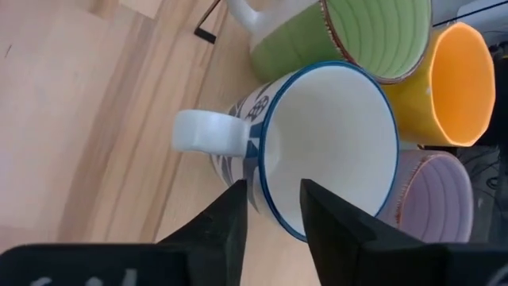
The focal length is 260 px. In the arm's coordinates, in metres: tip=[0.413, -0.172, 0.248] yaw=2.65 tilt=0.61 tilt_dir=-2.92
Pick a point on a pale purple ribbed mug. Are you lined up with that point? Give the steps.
Pale purple ribbed mug: pixel (432, 205)
Going straight down, the gripper lands at: (169, 164)
Offset right in the image ≈ 0.134 m
Offset up in the image ≈ -0.023 m
Image right, in the arm's axes = (cos(yaw), sin(yaw)) = (cos(2.65), sin(2.65)) = (-0.882, 0.472)
Image up, in the arm's axes = (-sin(yaw), cos(yaw)) = (-0.472, -0.882)
Move = offset right · image right + offset up · image up = 0.134 · (-0.882, 0.472) + (-0.023) · (-0.472, -0.882) = (-0.107, 0.084) m
Target = tip + move = (0.413, -0.172) + (-0.107, 0.084) = (0.306, -0.088) m
Distance to move = √((-0.107)² + 0.084²) = 0.136 m
Lined up (within 0.02 m)? 0.136 ≥ 0.02, so no
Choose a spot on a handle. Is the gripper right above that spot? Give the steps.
Handle: pixel (210, 132)
Going straight down, the gripper lands at: (169, 164)
Offset right in the image ≈ -0.027 m (measured parallel to the ground, though from here the point appears right of the landing spot)
Offset up in the image ≈ 0.023 m
Image right, in the arm's axes = (cos(yaw), sin(yaw)) = (cos(2.65), sin(2.65)) = (-0.882, 0.472)
Image up, in the arm's axes = (-sin(yaw), cos(yaw)) = (-0.472, -0.882)
Move = offset right · image right + offset up · image up = -0.027 · (-0.882, 0.472) + 0.023 · (-0.472, -0.882) = (0.013, -0.033) m
Target = tip + move = (0.413, -0.172) + (0.013, -0.033) = (0.426, -0.205) m
Distance to move = √(0.013² + (-0.033)²) = 0.035 m
Lined up (within 0.02 m)? 0.035 ≥ 0.02, so no
